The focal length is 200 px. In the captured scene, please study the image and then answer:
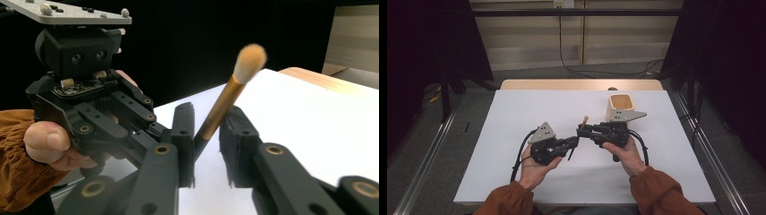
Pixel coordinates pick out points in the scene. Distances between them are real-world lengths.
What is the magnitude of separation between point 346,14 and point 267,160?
5.536 feet

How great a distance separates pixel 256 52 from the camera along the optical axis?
7.1 cm

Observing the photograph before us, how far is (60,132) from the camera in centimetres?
12.8

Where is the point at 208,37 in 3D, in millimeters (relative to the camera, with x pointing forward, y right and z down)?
(999, 100, -354)

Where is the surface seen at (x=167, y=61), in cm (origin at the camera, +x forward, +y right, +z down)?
(94.5, -10.5, -22.1)

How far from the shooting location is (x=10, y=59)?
2.315 feet

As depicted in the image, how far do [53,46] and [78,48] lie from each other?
15 mm

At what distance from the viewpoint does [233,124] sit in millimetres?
79

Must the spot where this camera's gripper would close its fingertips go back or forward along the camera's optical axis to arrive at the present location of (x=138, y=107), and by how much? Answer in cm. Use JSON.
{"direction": "forward", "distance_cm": 4.6}

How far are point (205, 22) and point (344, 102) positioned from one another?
2.484ft

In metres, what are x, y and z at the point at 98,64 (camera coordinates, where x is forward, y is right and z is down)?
(0.162, -0.076, -0.035)

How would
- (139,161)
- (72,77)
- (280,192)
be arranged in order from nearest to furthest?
(280,192) < (139,161) < (72,77)

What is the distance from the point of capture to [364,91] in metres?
0.413

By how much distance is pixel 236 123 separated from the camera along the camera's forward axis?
81mm

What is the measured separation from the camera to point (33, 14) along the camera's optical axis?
0.383 feet

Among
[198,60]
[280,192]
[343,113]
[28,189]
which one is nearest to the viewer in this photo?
[280,192]

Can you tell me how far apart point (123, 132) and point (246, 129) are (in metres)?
0.081

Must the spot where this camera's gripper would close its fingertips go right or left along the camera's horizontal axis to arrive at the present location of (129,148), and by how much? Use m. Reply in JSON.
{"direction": "left", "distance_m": 0.046}

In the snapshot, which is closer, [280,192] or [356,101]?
[280,192]

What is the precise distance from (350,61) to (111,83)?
169.7 centimetres

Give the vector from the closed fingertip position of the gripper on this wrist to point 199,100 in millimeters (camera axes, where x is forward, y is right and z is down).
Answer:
(379, 18, -22)

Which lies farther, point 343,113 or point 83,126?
point 343,113

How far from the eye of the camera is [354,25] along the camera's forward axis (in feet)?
4.088

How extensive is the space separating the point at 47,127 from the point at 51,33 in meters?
0.064

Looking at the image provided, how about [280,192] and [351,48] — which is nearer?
[280,192]

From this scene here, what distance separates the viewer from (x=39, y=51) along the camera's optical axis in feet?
0.463

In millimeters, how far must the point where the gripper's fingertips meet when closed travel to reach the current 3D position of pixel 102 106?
96
